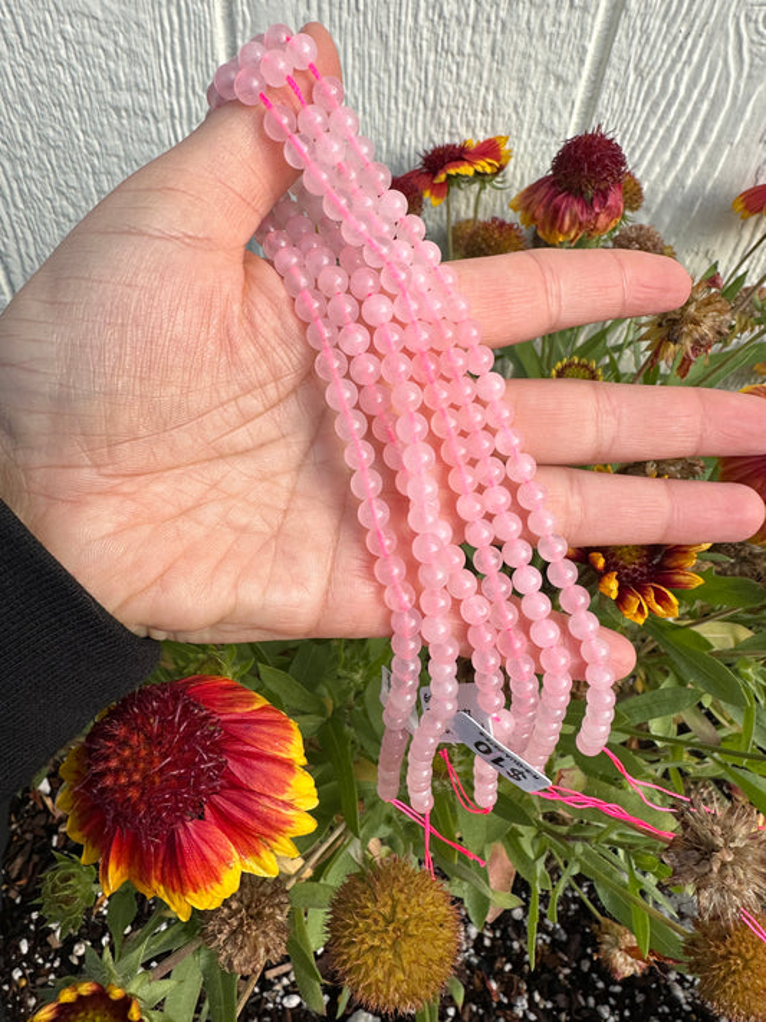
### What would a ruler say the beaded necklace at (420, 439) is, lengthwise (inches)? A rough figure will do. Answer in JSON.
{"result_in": 9}

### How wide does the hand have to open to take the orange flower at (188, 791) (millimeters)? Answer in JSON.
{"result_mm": 60}

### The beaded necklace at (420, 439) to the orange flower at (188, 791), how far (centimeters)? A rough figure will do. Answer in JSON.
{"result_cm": 11}

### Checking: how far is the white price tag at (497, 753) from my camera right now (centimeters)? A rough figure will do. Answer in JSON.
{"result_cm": 31}

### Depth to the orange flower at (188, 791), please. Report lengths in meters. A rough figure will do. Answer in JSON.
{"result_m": 0.28}

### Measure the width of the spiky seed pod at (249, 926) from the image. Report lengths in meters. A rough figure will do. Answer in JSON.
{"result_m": 0.03}

